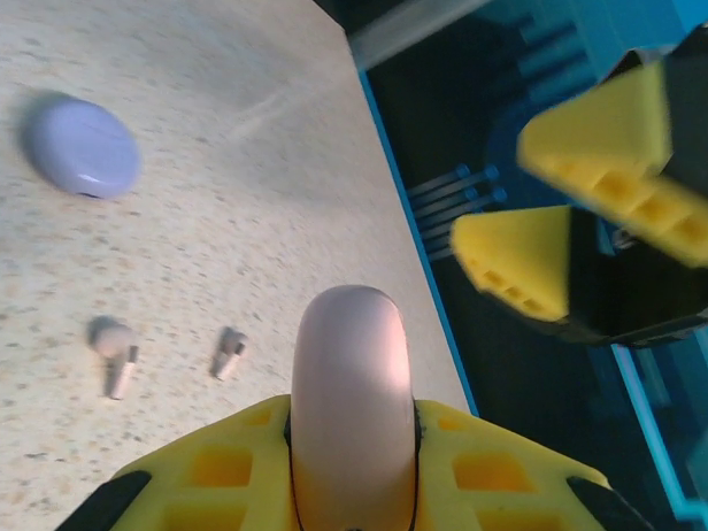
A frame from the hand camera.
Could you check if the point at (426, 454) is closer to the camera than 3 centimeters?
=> Nope.
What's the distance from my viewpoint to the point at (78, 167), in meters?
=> 0.200 meters.
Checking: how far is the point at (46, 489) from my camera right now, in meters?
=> 0.166 meters.
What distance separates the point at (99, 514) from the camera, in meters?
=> 0.055 meters.
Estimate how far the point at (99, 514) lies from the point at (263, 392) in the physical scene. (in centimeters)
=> 23.5 centimeters.
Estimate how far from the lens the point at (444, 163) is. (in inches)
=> 27.7 inches.
